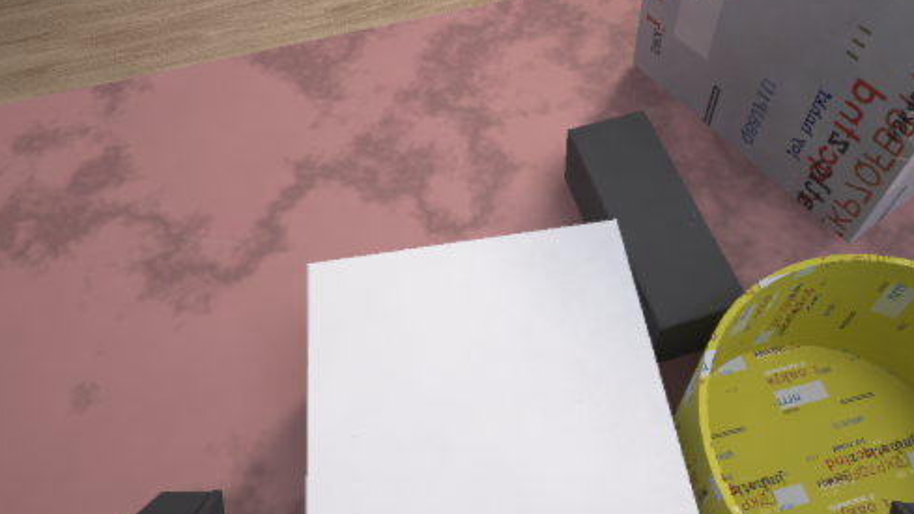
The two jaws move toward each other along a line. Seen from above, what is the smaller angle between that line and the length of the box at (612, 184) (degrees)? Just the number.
73
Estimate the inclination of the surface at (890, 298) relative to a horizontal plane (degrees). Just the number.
89
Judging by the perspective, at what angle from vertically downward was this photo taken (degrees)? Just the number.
32
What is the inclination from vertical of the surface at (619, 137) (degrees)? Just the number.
90
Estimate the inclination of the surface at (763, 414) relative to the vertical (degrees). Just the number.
90
